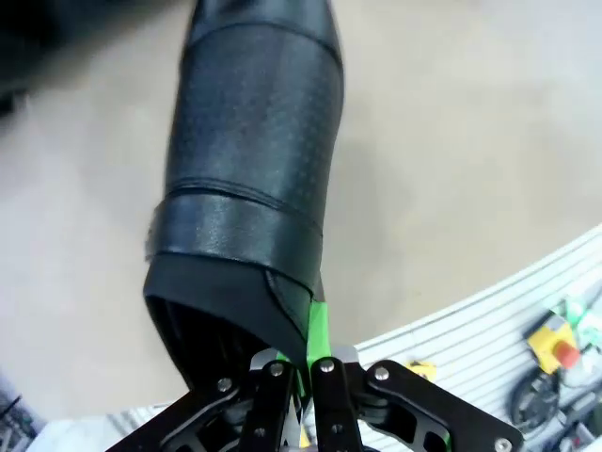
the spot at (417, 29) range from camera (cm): 25.3
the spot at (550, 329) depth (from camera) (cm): 45.1
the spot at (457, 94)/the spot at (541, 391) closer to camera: spot at (457, 94)
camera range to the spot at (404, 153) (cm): 28.4
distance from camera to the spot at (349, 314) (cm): 32.3
